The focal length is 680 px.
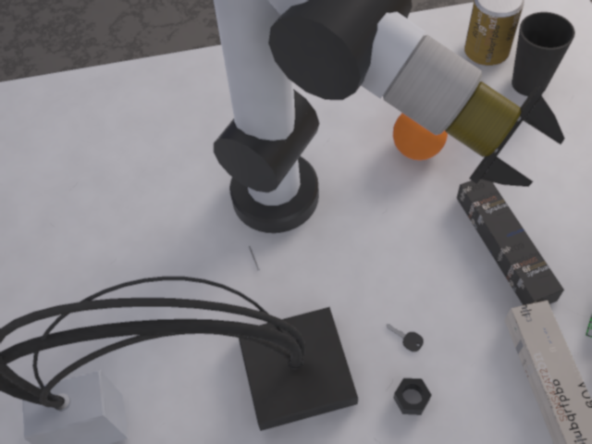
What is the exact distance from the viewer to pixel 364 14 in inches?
23.34

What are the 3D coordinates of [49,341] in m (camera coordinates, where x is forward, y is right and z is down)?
(0.628, -0.229, 0.111)

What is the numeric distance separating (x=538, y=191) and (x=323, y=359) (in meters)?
0.405

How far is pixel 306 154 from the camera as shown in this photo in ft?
3.371

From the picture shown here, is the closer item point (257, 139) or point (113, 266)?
point (257, 139)

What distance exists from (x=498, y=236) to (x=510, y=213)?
0.136ft

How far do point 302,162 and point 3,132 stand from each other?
0.494 m

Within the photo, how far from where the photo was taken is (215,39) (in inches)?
82.58

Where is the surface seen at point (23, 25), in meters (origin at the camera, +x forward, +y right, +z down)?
(2.181, -0.877, -0.633)

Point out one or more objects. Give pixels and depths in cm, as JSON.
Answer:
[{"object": "nut", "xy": [414, 386], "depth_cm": 81.7}, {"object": "can", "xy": [492, 30], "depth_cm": 103.4}, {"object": "box", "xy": [509, 243], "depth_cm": 88.6}, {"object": "cup", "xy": [539, 59], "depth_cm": 98.4}]

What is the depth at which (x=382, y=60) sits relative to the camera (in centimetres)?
60.6

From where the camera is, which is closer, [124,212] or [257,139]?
[257,139]

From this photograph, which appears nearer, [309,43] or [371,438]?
[309,43]

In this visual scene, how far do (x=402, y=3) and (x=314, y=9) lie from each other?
97 mm

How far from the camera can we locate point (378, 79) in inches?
24.25

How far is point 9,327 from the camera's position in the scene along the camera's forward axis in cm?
59.8

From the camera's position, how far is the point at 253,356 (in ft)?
2.726

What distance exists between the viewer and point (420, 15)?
1.172 metres
